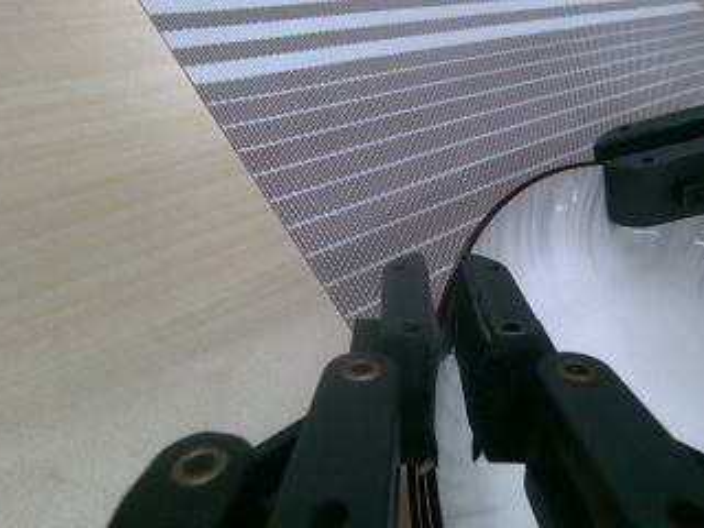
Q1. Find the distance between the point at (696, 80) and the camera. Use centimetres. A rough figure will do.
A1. 32

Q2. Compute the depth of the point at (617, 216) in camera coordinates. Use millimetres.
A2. 145

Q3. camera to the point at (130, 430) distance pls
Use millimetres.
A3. 128

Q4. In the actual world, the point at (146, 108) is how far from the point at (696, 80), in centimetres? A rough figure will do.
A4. 36

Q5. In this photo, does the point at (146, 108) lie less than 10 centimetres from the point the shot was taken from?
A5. no

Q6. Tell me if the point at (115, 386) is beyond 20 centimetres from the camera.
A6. no

